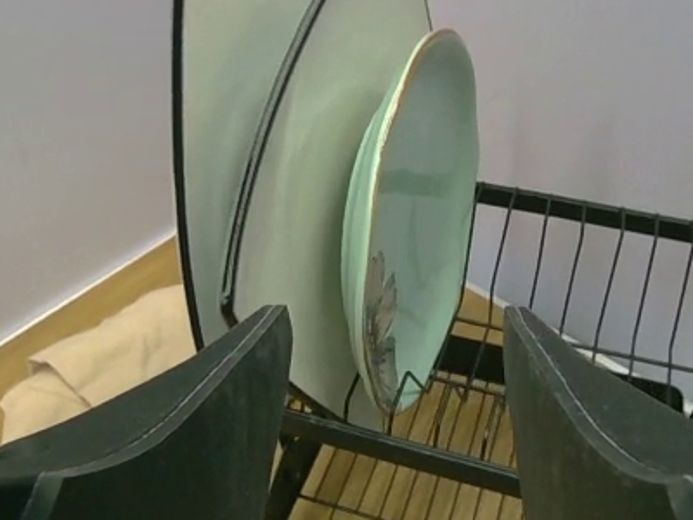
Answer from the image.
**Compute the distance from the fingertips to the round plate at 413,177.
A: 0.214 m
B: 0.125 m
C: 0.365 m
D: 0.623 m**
A

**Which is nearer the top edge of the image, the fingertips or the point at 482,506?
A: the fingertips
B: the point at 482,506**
A

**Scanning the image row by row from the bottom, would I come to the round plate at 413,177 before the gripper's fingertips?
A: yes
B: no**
B

